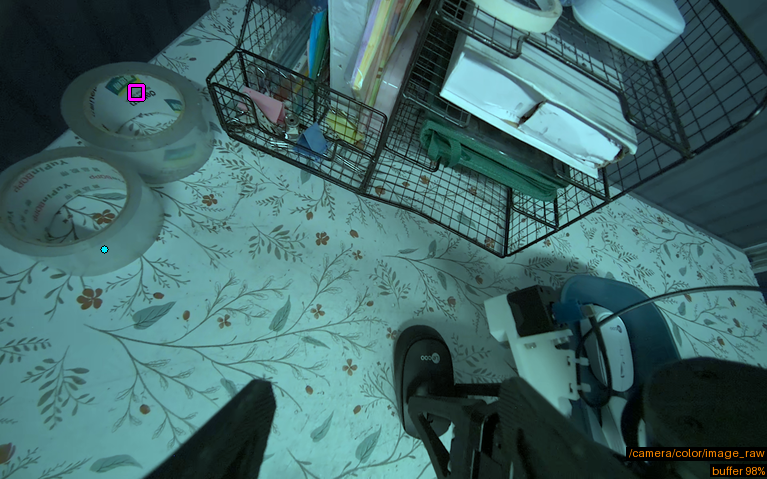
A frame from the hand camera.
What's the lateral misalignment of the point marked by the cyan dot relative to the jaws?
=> 23.2cm to the left
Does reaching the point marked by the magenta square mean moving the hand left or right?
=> Left
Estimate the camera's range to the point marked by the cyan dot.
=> ~22.4cm
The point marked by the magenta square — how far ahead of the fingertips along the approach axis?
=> ~27.1cm
